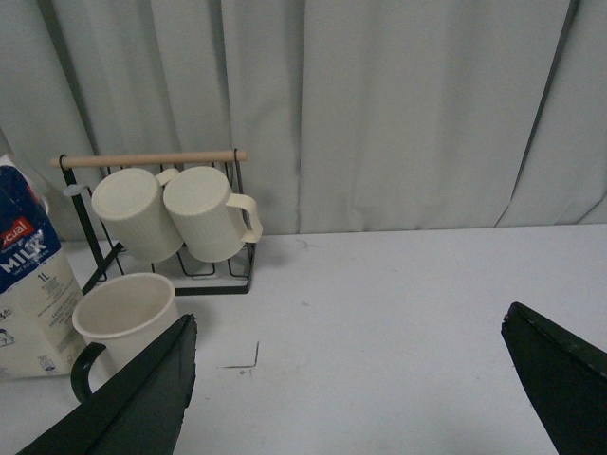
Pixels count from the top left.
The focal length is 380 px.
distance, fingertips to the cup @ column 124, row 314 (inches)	15.1
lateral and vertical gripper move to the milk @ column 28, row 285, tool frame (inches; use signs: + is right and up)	(-10.0, -5.4)
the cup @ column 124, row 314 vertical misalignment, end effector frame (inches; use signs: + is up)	-8.6
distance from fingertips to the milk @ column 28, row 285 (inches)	13.5
